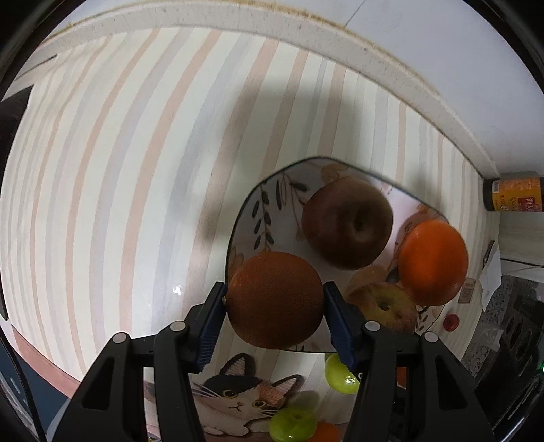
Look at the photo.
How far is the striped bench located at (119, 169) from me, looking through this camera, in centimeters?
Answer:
13.9 centimeters
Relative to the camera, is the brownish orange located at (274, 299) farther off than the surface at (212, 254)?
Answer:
nope
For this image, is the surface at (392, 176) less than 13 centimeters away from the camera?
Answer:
nope
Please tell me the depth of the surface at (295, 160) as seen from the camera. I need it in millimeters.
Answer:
170 millimeters
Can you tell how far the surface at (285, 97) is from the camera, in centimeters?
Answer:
16.4 centimeters
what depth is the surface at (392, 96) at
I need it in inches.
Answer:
7.4 inches
